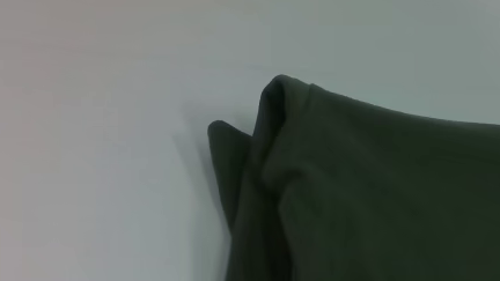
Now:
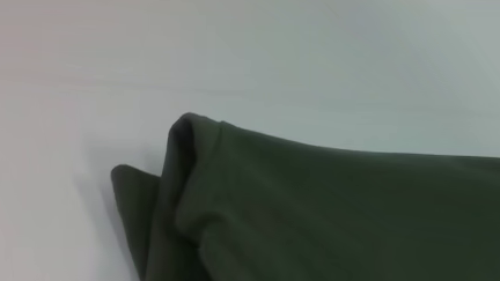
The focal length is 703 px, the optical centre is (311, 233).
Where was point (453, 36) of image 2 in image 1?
out of view
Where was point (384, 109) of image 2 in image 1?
[470, 88]
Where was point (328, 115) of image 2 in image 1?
[414, 93]
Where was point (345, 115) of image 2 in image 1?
[431, 94]
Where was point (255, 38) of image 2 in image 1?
[340, 17]
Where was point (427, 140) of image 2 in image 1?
out of view
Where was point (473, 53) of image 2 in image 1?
out of view
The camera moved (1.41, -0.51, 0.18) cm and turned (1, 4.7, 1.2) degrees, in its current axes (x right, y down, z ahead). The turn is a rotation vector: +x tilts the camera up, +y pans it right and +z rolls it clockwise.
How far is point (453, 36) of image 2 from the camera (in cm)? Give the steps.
Same point in image 1: out of view, so can't triangulate
Estimated depth ≈ 59.5 cm
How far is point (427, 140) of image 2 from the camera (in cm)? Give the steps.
Same point in image 1: out of view, so can't triangulate
Estimated depth ≈ 43.8 cm
